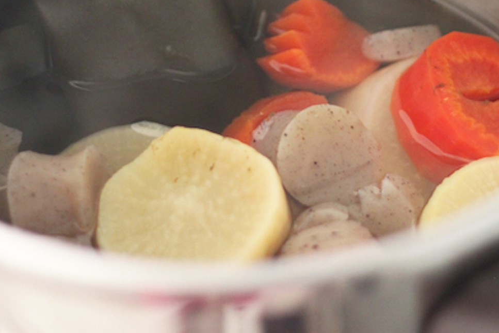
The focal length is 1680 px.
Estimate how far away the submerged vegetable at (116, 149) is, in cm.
52.1
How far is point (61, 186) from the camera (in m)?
0.491
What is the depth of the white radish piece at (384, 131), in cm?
53.2
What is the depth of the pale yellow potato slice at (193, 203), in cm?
47.5
